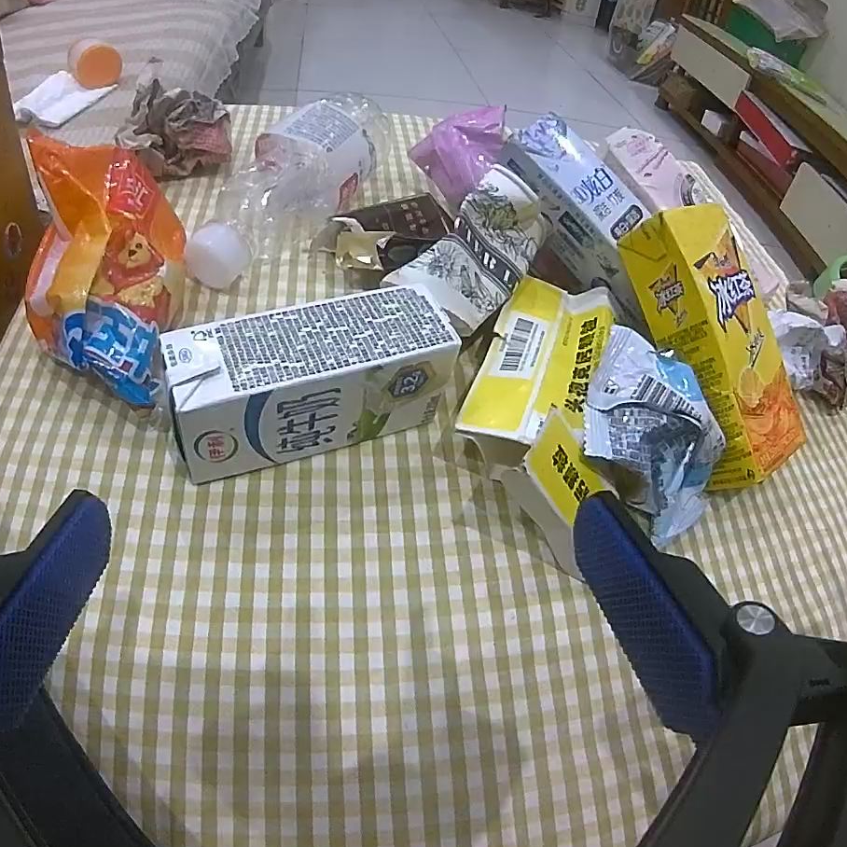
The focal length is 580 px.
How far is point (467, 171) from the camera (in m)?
0.340
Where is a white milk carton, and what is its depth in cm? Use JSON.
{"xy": [310, 379], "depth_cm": 20.0}
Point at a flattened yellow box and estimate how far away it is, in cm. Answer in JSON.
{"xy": [530, 364], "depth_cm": 24.4}
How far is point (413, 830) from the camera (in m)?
0.133
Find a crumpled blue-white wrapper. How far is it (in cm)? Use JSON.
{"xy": [651, 429], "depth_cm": 19.5}
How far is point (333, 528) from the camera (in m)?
0.213
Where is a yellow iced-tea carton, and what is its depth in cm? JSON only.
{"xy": [716, 336], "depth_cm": 21.5}
